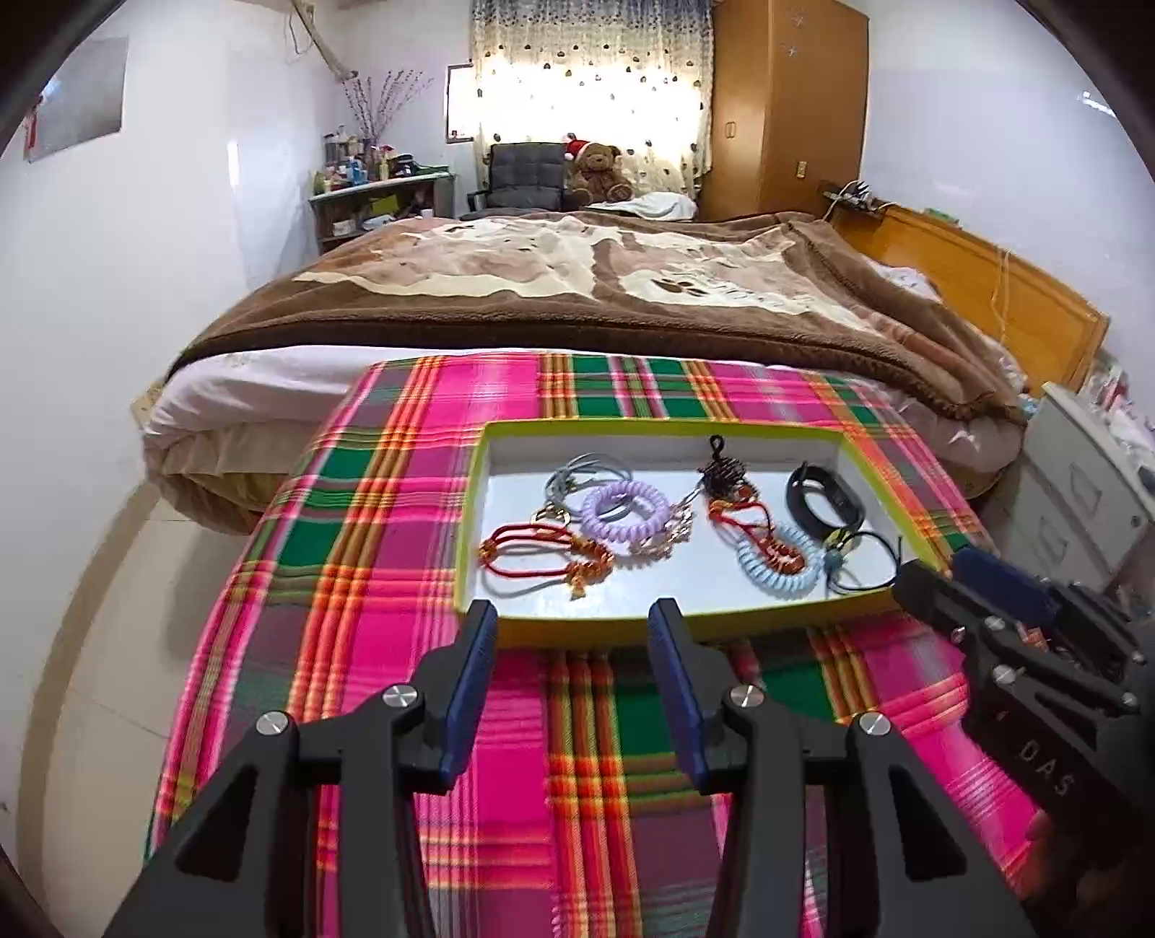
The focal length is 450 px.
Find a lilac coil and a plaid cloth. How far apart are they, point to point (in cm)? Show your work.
Lilac coil: pixel (607, 493), depth ≈ 27.1 cm
Plaid cloth: pixel (571, 825), depth ≈ 14.2 cm
Offset across the image ≈ 13.5 cm
Depth offset = 27.1 − 14.2 = 12.9 cm
Straight-line distance = √(offset across the image² + depth offset²) = √(13.5² + 12.9²) = 18.7 cm
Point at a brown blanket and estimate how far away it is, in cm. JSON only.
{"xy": [767, 288], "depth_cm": 99.2}
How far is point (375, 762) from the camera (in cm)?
5.7
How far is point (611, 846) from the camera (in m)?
0.135
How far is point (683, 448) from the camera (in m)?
0.304
